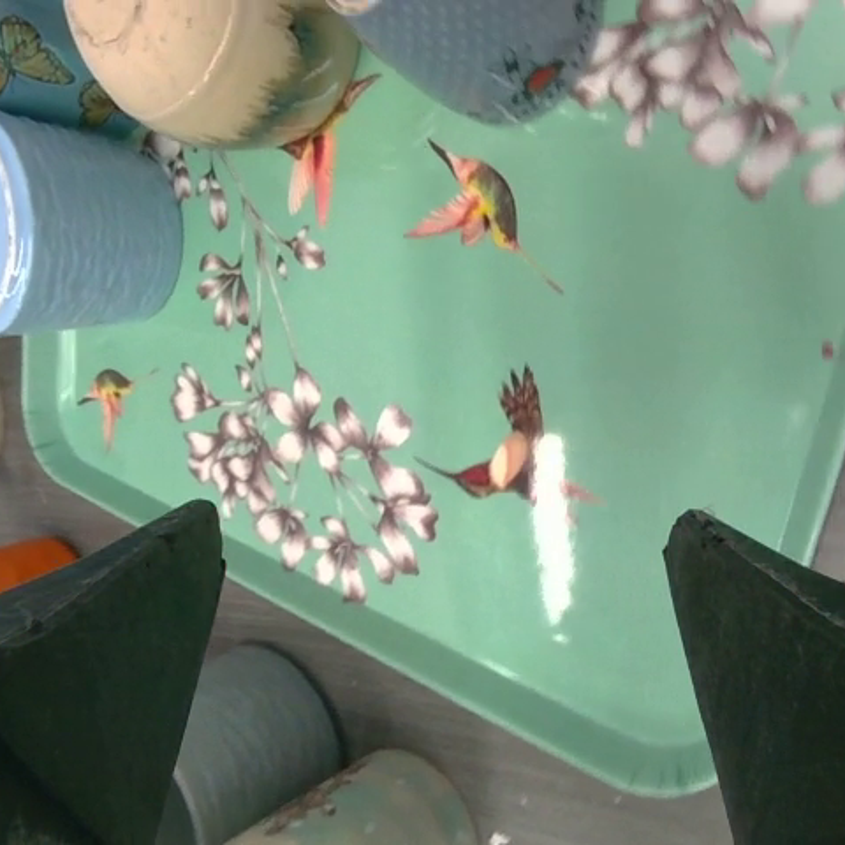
<question>Of the two upright gridlines in a rule-of-thirds overlay, which one, left or right, is more distant from the tray at column 687, row 365?
A: left B: right</question>
<answer>A</answer>
<question>Were the blue mug at column 48, row 212 moved across to the gripper's other side, would it appear left of the gripper in the image?
A: yes B: no</question>
<answer>B</answer>
